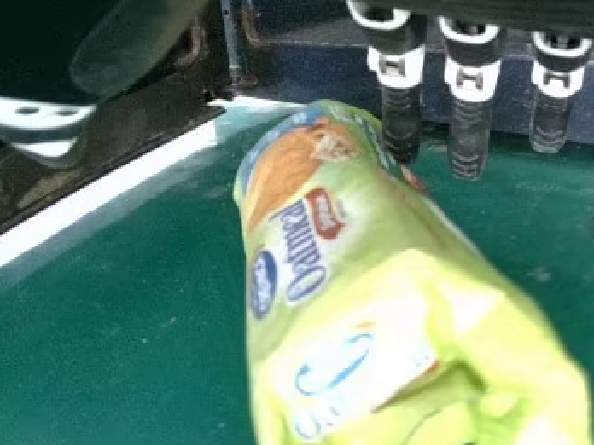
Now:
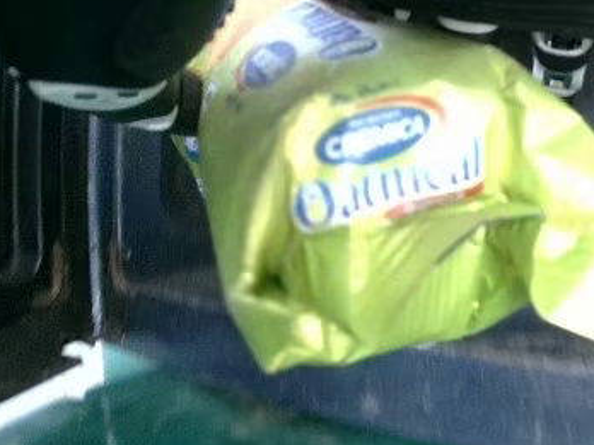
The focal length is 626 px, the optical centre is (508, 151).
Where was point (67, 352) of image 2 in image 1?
[210, 103]
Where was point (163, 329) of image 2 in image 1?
[295, 70]
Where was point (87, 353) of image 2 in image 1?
[228, 103]
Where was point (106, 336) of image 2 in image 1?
[242, 86]
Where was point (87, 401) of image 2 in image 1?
[234, 142]
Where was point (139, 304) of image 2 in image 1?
[272, 52]
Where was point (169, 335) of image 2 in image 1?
[301, 73]
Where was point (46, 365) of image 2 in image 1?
[193, 114]
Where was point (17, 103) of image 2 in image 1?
out of view
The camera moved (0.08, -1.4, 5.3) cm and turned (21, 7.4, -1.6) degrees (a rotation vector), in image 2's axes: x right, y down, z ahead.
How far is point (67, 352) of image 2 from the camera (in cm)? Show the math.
Same point in image 1: (210, 103)
Lens distortion: too large to triangulate
Depth ≈ 24.4 cm
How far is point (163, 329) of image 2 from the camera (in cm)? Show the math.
Same point in image 1: (295, 70)
Lens distortion: too large to triangulate
Depth ≈ 26.0 cm
